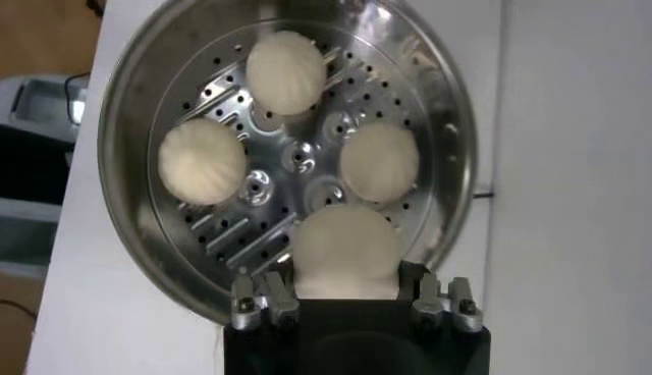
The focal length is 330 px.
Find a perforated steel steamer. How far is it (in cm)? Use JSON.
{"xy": [177, 81], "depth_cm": 32.4}
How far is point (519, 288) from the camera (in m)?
0.427
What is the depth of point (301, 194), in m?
0.328
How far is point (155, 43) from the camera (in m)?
0.269
